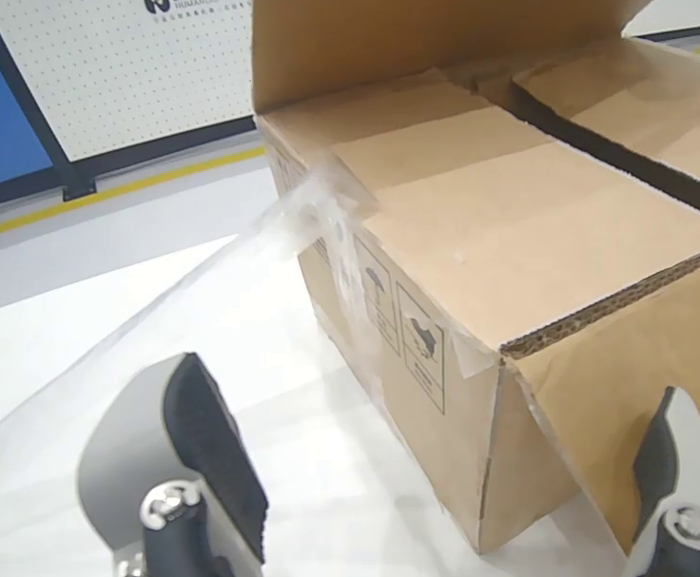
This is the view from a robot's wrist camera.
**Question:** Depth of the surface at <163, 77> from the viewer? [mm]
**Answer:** ~2154 mm

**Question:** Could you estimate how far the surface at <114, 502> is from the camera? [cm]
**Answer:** ~8.2 cm

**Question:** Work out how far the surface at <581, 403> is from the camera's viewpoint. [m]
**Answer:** ~0.111 m

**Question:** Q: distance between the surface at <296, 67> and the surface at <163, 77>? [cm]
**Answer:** ~216.4 cm

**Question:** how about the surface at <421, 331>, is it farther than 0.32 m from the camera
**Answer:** no

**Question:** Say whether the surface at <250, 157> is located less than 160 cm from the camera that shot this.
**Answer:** no

